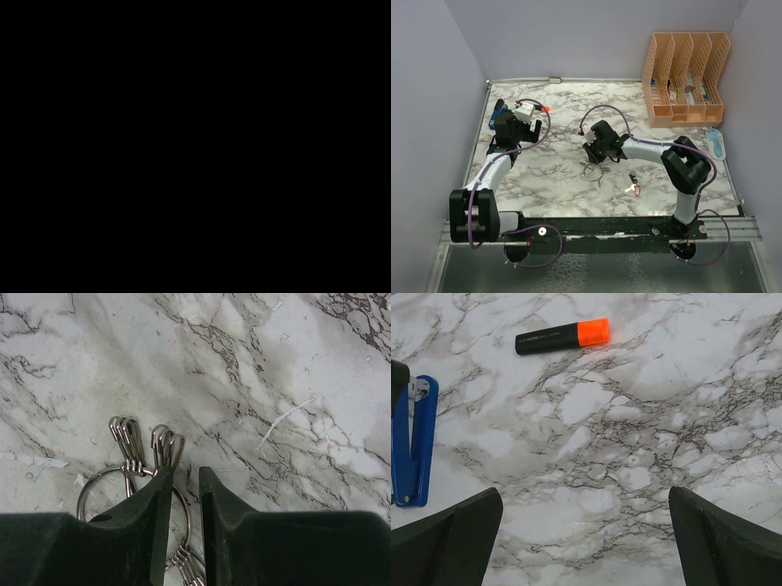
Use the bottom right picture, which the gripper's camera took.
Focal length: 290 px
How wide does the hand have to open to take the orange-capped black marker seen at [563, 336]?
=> About 25 millimeters.
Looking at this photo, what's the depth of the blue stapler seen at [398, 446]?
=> About 285 millimeters.
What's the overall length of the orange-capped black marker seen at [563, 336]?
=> I'd guess 105 millimeters.
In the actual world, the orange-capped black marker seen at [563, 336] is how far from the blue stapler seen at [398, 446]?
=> I'd say 199 millimeters.
